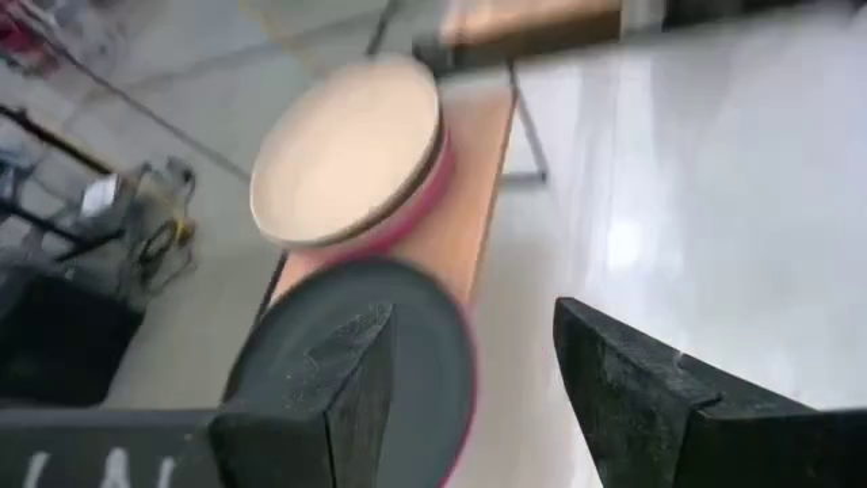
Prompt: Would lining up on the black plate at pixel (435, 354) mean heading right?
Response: Nope

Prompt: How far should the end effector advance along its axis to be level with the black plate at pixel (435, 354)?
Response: 16.3 centimeters forward.

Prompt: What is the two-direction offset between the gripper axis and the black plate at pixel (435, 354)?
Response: 1.2 centimeters left; 11.7 centimeters down.

